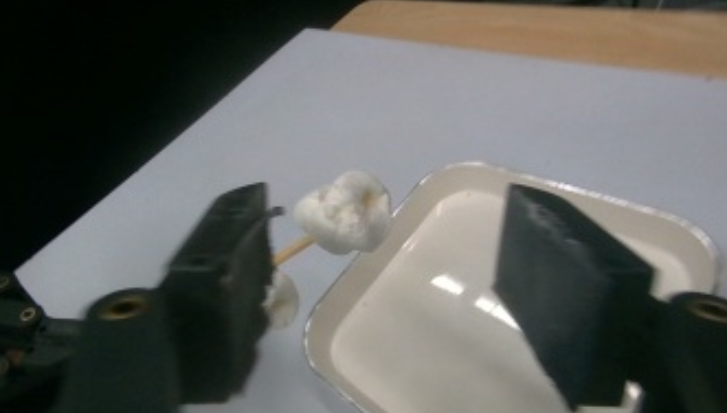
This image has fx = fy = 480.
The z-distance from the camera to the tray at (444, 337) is 9 in.
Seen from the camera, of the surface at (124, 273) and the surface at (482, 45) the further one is the surface at (482, 45).
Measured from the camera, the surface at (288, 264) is 12 in away.
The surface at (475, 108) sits 14 in from the camera.
